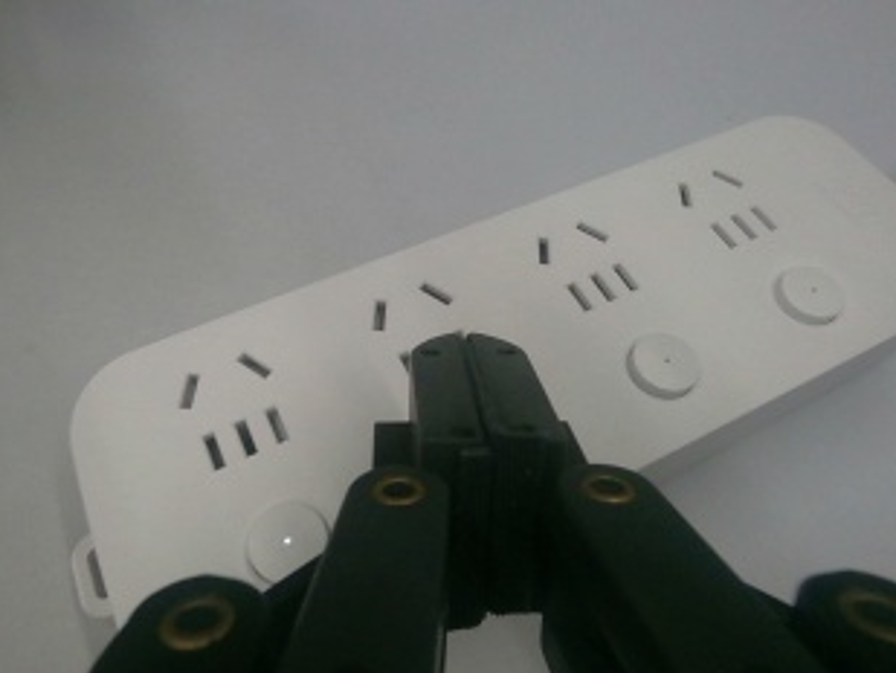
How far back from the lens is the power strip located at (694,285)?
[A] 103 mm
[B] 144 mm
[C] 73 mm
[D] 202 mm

B

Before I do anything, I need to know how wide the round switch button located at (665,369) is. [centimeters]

1.5 cm

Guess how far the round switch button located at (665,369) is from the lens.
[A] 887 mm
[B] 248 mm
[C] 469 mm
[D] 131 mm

D

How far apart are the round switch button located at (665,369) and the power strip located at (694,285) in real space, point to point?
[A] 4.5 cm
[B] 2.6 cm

B

